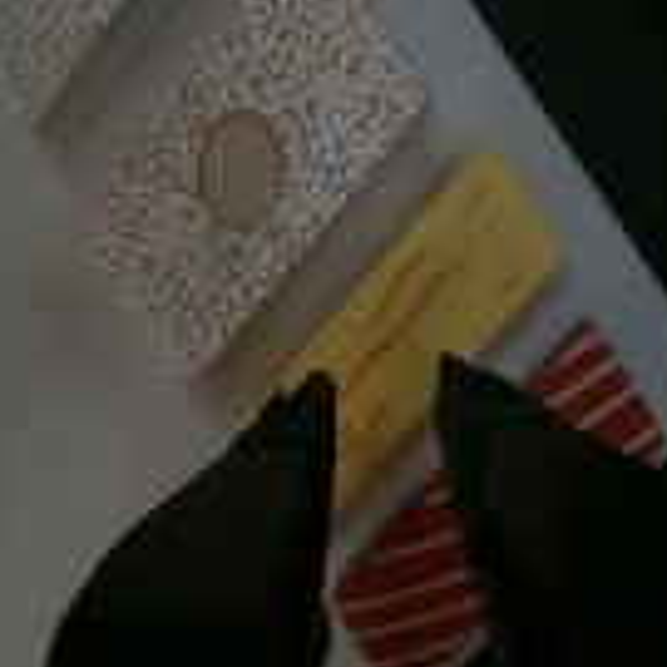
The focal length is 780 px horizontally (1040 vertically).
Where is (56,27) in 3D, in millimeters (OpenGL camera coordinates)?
(-61, 50, -170)

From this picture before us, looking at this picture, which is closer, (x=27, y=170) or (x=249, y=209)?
(x=249, y=209)

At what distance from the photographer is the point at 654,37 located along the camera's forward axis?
170 mm

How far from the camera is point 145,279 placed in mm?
171

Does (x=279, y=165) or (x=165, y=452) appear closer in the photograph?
(x=279, y=165)

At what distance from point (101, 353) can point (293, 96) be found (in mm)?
72

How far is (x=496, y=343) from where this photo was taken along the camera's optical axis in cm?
17.6

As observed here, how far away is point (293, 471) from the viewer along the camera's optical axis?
104 millimetres

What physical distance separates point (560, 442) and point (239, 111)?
8.9 centimetres

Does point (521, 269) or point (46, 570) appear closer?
point (521, 269)

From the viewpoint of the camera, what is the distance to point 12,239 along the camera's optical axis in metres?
0.196

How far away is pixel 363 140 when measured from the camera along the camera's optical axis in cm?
15.8

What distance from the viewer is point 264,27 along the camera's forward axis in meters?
0.160

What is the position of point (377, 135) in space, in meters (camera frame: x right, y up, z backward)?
(0.009, 0.030, -0.158)

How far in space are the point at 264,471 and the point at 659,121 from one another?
0.118 m

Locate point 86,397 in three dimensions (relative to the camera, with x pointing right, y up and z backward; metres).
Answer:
(-0.062, -0.012, -0.196)

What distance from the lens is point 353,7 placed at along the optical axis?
15.7cm

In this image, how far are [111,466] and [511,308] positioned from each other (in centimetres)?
10.3

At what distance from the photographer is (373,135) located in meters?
0.158

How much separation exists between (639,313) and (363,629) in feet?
0.270

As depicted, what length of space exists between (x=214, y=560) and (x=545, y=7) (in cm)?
13.1
